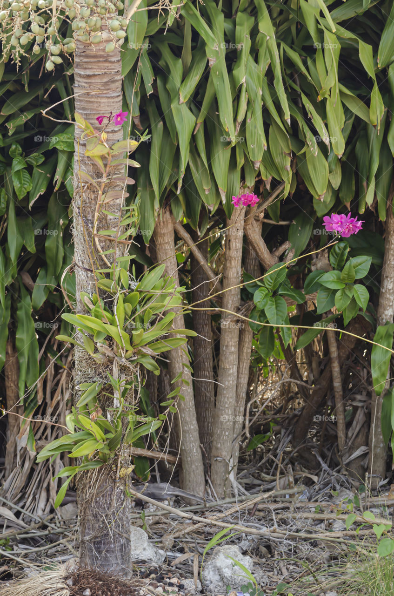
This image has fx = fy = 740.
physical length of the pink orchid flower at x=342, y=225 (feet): 0.5
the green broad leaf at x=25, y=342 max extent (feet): 1.4
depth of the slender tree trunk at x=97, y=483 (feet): 7.4
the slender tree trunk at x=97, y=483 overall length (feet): 5.3
